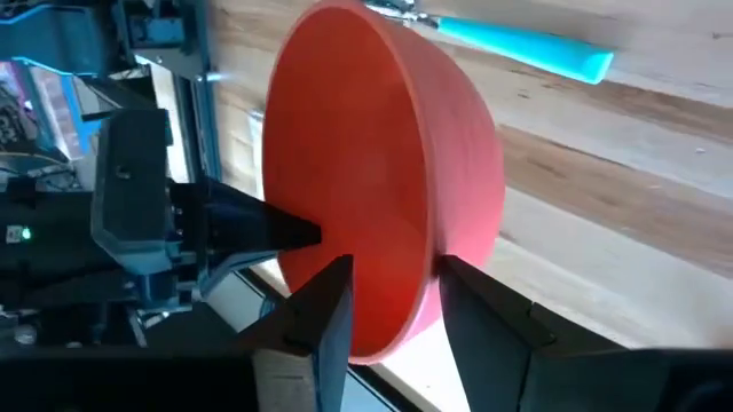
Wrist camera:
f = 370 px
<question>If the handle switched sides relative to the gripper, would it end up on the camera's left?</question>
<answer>yes</answer>
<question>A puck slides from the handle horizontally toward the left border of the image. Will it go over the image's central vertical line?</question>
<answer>yes</answer>
